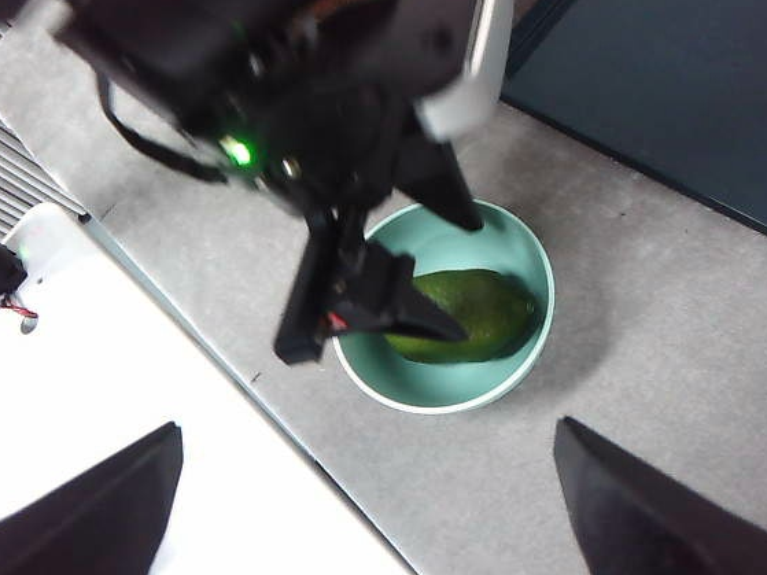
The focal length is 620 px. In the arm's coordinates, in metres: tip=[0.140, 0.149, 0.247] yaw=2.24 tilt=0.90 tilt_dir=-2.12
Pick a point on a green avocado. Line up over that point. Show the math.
Green avocado: at (487, 302)
Where the gripper would land: (550, 534)
Error right in the image ≈ -0.012 m
Error up in the image ≈ 0.109 m
Image right, in the arm's axes = (cos(yaw), sin(yaw)) = (cos(2.24), sin(2.24)) = (-0.620, 0.784)
Image up, in the arm's axes = (-sin(yaw), cos(yaw)) = (-0.784, -0.620)
Move = error right × image right + error up × image up = -0.012 × (-0.620, 0.784) + 0.109 × (-0.784, -0.620) = (-0.078, -0.077) m
Goal = tip + move = (0.140, 0.149) + (-0.078, -0.077) = (0.062, 0.072) m
Length of the move = √((-0.078)² + (-0.077)²) = 0.110 m
Lined up to begin with (within 0.02 m)? 0.110 ≥ 0.02, so no
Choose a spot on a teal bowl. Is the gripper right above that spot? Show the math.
Teal bowl: at (505, 247)
Where the gripper would land: (550, 534)
Error right in the image ≈ -0.001 m
Error up in the image ≈ 0.145 m
Image right, in the arm's axes = (cos(yaw), sin(yaw)) = (cos(2.24), sin(2.24)) = (-0.620, 0.784)
Image up, in the arm's axes = (-sin(yaw), cos(yaw)) = (-0.784, -0.620)
Move = error right × image right + error up × image up = -0.001 × (-0.620, 0.784) + 0.145 × (-0.784, -0.620) = (-0.113, -0.091) m
Goal = tip + move = (0.140, 0.149) + (-0.113, -0.091) = (0.027, 0.058) m
Length of the move = √((-0.113)² + (-0.091)²) = 0.145 m
Lined up (within 0.02 m)? 0.145 ≥ 0.02, so no
